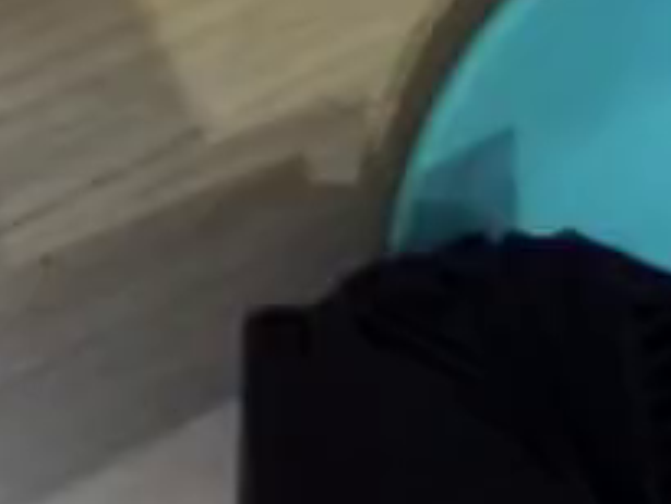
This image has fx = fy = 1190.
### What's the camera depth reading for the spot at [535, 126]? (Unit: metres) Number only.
0.203

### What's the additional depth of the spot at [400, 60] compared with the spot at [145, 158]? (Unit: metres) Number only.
0.026

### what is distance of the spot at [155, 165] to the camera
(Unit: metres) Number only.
0.165

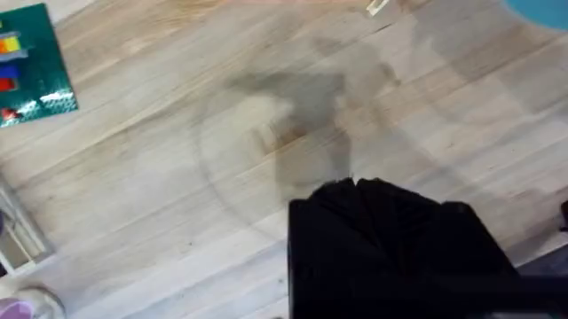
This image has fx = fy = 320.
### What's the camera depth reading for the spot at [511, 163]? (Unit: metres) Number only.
0.513

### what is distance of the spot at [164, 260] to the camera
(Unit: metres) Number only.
0.532

